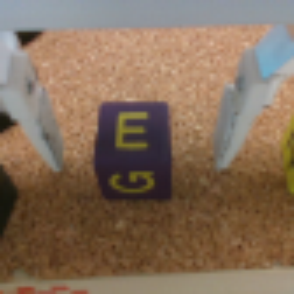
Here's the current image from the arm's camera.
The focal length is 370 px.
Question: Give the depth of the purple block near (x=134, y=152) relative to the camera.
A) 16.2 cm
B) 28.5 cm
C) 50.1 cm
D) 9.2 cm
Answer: A

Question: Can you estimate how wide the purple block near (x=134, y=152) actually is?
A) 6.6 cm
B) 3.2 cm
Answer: B

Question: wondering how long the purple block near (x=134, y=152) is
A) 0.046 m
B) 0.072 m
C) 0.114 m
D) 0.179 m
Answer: A

